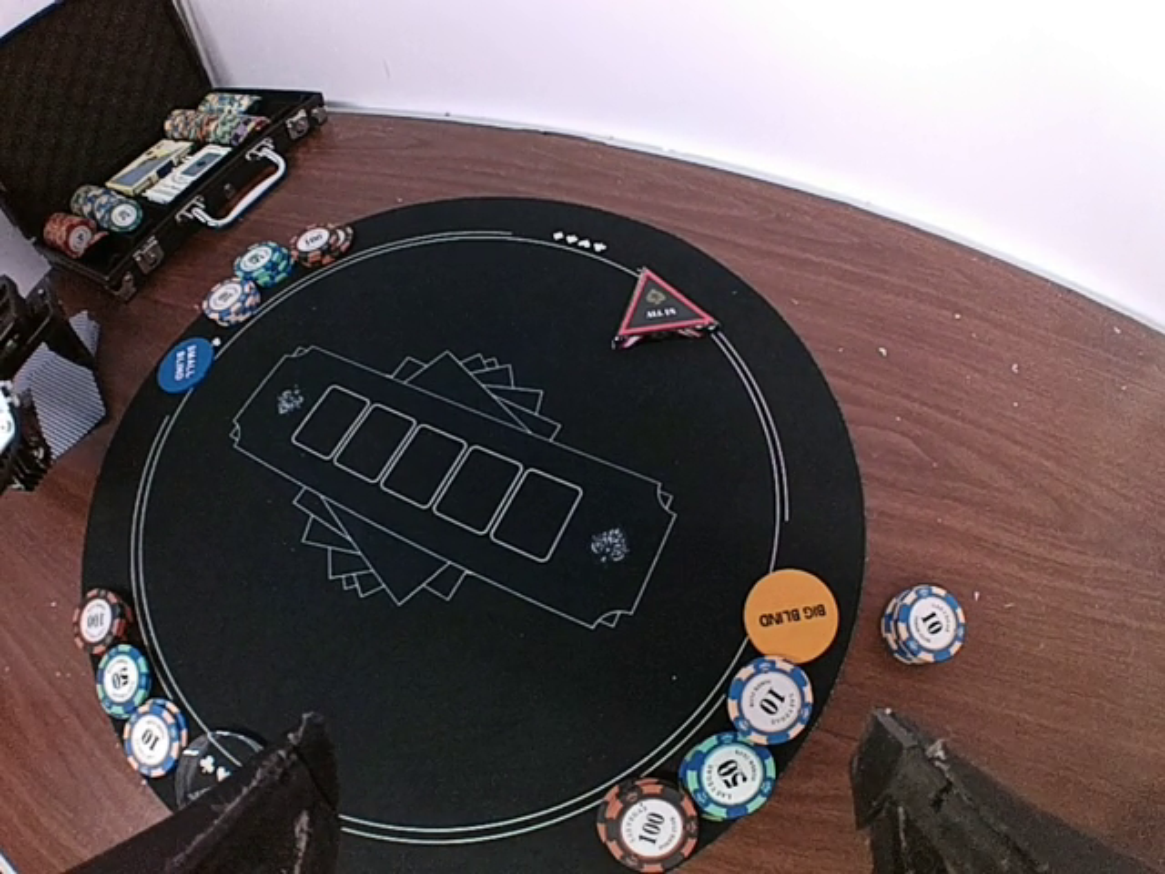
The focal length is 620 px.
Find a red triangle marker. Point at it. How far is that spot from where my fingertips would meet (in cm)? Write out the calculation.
Where the fingertips would meet: pixel (601, 763), depth ≈ 9.2 cm
Red triangle marker: pixel (661, 310), depth ≈ 38.2 cm
Forward = object depth - fingertip depth = 38.2 - 9.2 = 29.0 cm
Right of the fingertips ≈ 4.2 cm
Down from the fingertips ≈ -13.1 cm
Straight-line distance = √(forward² + right² + down²) = √(29.0² + 4.2² + (-13.1)²) = 32.1 cm
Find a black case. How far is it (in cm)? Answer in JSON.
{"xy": [99, 110], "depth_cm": 46.5}
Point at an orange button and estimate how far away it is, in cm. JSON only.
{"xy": [790, 609], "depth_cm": 28.5}
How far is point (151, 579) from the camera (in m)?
0.294
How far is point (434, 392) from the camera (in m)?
0.362
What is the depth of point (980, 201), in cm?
42.7
